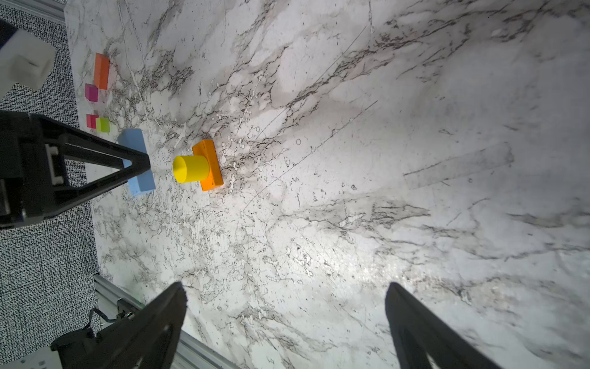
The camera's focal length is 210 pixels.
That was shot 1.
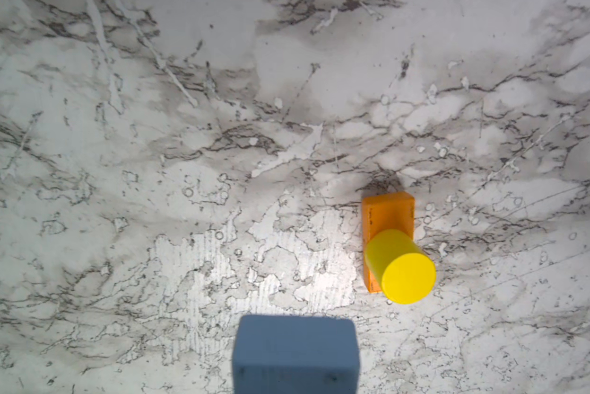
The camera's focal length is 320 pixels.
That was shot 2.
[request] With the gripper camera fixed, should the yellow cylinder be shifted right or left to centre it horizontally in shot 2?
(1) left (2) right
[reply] (1)
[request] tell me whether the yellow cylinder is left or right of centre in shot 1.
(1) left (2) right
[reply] (1)
